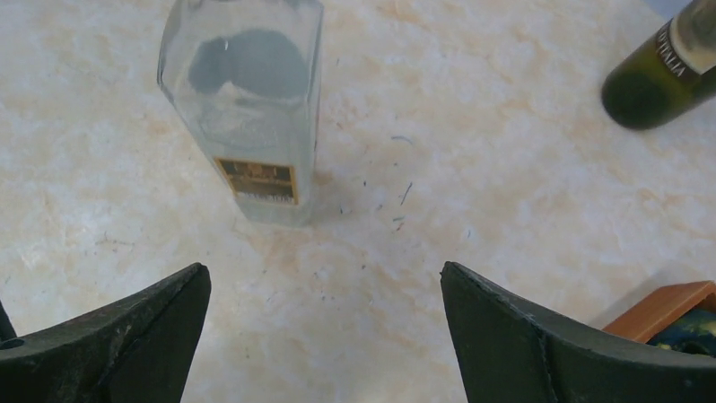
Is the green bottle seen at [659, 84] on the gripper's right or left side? right
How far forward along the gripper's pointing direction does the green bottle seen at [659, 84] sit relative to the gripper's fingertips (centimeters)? approximately 22.6 centimeters
